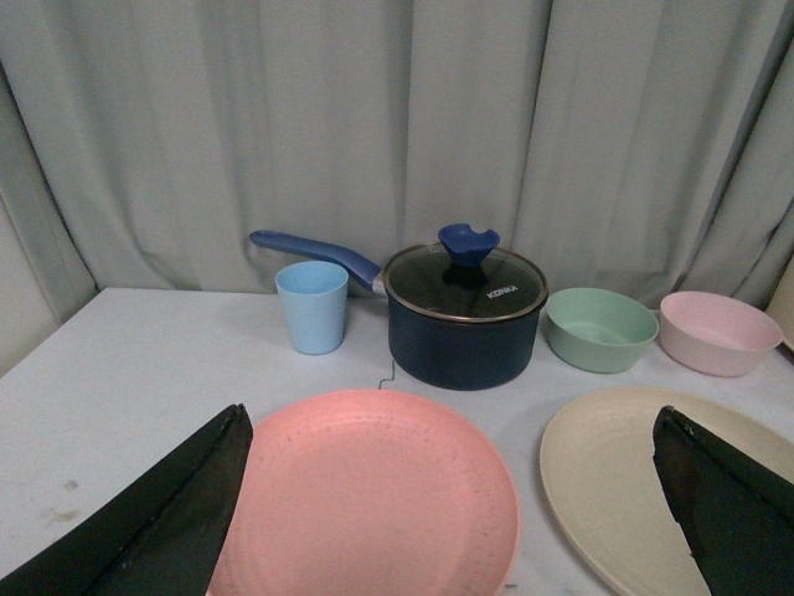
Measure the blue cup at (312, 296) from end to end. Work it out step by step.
Physical span: about 10.4 cm
Endpoints: (312, 261), (312, 354)
Apparent span = 354 - 261 = 93 px
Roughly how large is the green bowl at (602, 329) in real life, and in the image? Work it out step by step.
Physical span: about 11.8 cm
Endpoints: (548, 330), (658, 330)
Apparent span = 658 - 548 = 110 px
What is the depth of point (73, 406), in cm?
48.1
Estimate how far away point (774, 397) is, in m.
0.506
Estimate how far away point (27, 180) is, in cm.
53.8
